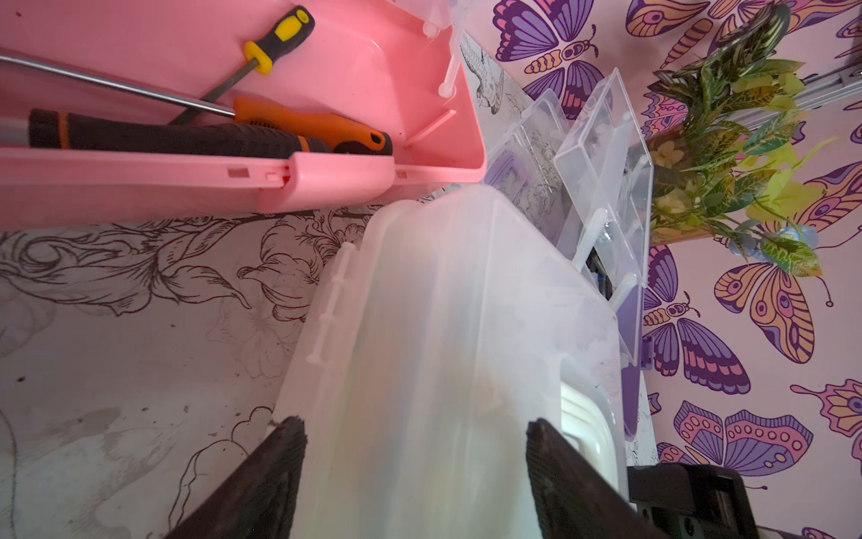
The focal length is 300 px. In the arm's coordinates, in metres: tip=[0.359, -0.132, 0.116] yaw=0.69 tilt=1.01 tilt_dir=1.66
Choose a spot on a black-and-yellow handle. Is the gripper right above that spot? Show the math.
Black-and-yellow handle: pixel (294, 27)
Spot straight below the gripper: (291, 403)
Error right in the picture: about -0.033 m
Error up in the picture: about 0.216 m
Picture right, in the arm's axes = (cos(yaw), sin(yaw)) = (cos(0.69), sin(0.69)) = (0.771, 0.637)
Picture up, in the arm's axes = (-sin(yaw), cos(yaw)) = (-0.637, 0.771)
Move = error right * picture right + error up * picture up = -0.033 * (0.771, 0.637) + 0.216 * (-0.637, 0.771) = (-0.163, 0.146) m
New position = tip + move = (0.359, -0.132) + (-0.163, 0.146) = (0.196, 0.014) m
Distance to move = sqrt((-0.163)^2 + 0.146^2) = 0.219 m
Lined up (within 0.02 m)? 0.219 >= 0.02, so no
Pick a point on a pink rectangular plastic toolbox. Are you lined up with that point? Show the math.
Pink rectangular plastic toolbox: pixel (366, 70)
Spot straight below the gripper: (291, 403)
Error right in the picture: about 0.029 m
Error up in the picture: about 0.239 m
Picture right, in the arm's axes = (cos(yaw), sin(yaw)) = (cos(0.69), sin(0.69)) = (0.771, 0.637)
Picture up, in the arm's axes = (-sin(yaw), cos(yaw)) = (-0.637, 0.771)
Move = error right * picture right + error up * picture up = 0.029 * (0.771, 0.637) + 0.239 * (-0.637, 0.771) = (-0.130, 0.203) m
New position = tip + move = (0.359, -0.132) + (-0.130, 0.203) = (0.229, 0.071) m
Distance to move = sqrt((-0.130)^2 + 0.203^2) = 0.241 m
Lined up (within 0.02 m)? 0.241 >= 0.02, so no
